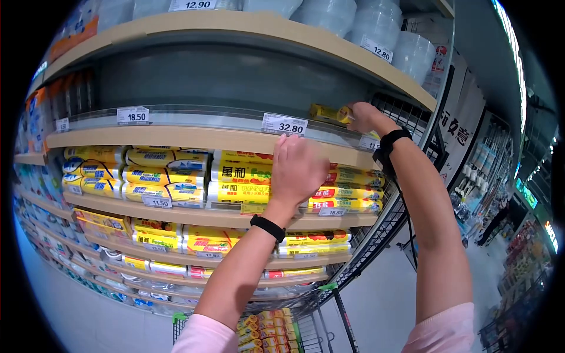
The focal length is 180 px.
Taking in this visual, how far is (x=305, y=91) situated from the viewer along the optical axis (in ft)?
2.082

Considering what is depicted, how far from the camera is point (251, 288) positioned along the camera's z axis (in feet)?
0.886

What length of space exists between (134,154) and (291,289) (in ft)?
3.251

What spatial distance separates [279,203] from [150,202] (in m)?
0.353

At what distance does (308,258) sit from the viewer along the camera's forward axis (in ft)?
2.109

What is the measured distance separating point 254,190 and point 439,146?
0.631 meters

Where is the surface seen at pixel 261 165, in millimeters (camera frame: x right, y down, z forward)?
(-69, -46, 441)

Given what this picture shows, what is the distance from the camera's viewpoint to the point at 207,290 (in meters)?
0.237

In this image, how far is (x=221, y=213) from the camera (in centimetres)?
45.7

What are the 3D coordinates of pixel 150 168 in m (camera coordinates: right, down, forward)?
(-0.369, -0.043, 0.378)

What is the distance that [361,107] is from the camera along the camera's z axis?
0.365 meters

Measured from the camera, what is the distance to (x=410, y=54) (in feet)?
1.107

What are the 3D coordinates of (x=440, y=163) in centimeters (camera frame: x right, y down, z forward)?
(56.2, -8.0, 50.4)

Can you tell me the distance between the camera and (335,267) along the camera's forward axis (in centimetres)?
86.8

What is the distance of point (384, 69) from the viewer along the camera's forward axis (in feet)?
1.197

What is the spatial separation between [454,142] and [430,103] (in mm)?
1498
